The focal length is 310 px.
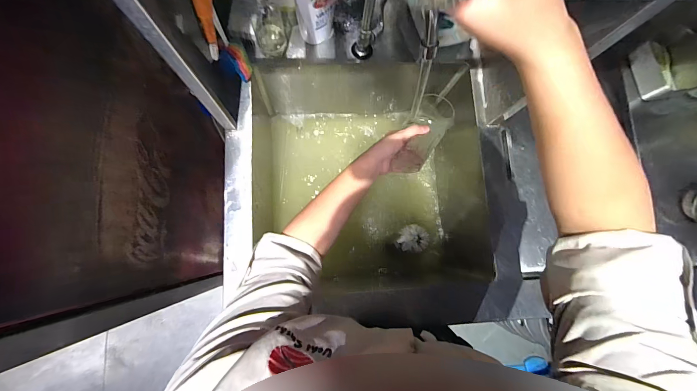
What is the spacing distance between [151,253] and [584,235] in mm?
615

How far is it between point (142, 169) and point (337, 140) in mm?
484

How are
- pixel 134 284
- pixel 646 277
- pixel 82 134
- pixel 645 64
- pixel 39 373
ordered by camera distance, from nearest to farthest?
pixel 646 277 → pixel 82 134 → pixel 134 284 → pixel 645 64 → pixel 39 373

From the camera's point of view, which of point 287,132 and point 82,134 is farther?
point 287,132

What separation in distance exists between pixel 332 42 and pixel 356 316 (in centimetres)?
54.0

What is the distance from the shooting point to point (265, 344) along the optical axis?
0.246 meters

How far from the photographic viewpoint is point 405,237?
0.757 m

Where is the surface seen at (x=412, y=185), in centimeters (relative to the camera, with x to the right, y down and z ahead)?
(17.6, -2.8, 85.0)

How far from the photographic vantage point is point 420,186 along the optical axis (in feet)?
2.803

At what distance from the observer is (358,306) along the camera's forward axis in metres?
0.557

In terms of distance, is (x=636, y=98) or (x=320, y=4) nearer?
(x=320, y=4)

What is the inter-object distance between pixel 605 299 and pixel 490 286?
0.361m

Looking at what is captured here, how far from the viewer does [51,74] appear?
1.106 ft

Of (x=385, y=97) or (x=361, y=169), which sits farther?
(x=385, y=97)

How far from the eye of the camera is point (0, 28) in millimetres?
288

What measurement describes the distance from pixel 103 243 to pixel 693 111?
117.7 cm

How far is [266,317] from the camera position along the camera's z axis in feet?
0.954

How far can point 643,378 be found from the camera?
0.194m

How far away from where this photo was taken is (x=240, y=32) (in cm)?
58.5

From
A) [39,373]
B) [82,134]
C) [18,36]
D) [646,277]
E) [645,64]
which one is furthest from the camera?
[39,373]

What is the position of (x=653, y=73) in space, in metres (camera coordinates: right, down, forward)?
(0.641, -0.257, 0.649)

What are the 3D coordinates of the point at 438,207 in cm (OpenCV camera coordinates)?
(25.0, 3.4, 85.3)

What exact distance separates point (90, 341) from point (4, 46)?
1.475 m
